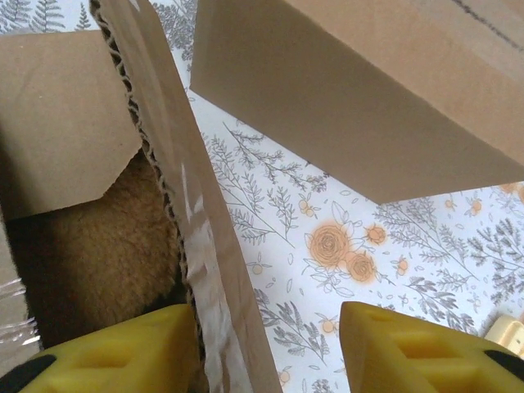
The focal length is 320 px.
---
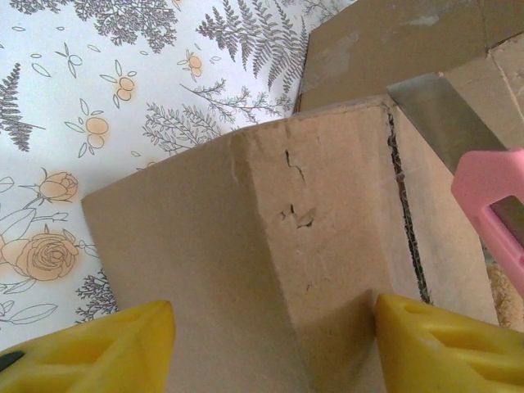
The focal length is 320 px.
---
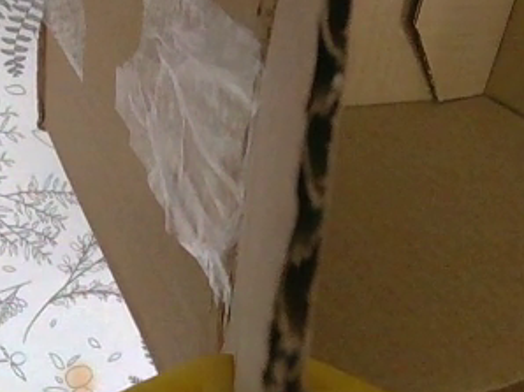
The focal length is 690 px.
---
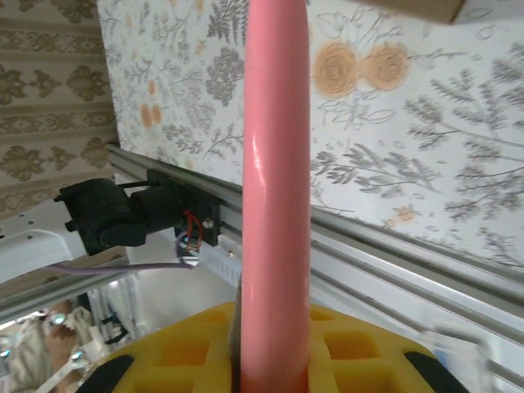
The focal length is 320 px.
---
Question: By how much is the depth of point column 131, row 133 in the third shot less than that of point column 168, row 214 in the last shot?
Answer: 280 mm.

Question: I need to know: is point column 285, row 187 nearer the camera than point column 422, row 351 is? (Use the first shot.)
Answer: Nope.

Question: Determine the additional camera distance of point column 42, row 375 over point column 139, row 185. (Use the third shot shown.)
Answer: 181 mm.

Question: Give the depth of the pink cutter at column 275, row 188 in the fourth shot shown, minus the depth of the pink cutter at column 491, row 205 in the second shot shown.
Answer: -33 mm.

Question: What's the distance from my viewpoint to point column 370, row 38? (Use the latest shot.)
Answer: 213 mm.

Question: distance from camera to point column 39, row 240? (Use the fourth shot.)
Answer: 331 mm.

